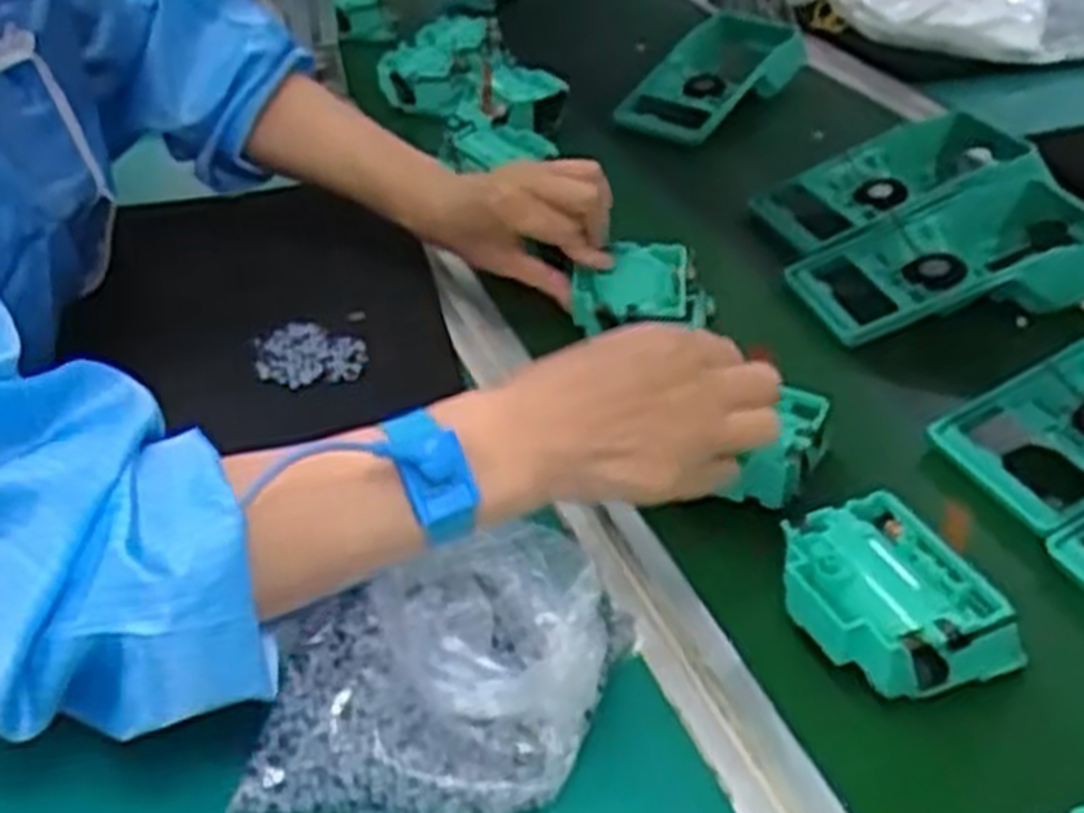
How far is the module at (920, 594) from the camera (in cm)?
47.8
